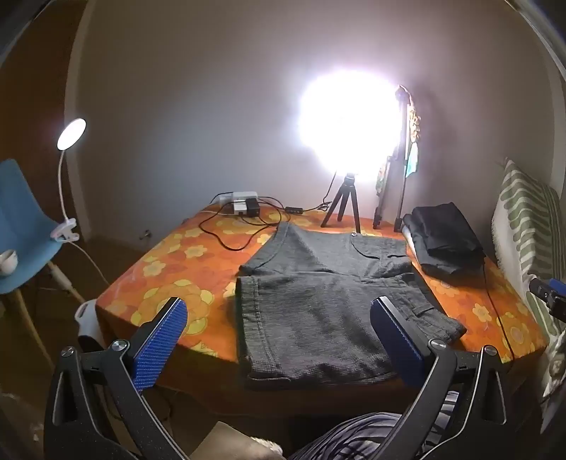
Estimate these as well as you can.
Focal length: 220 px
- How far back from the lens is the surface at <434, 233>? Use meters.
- Maybe 0.502 meters.
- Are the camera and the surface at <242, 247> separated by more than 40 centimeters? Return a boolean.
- True
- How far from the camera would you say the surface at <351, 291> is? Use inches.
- Looks like 14.9 inches.
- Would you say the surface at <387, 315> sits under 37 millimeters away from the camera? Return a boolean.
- False
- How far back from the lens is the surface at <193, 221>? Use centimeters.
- Maybe 72.3 centimeters.
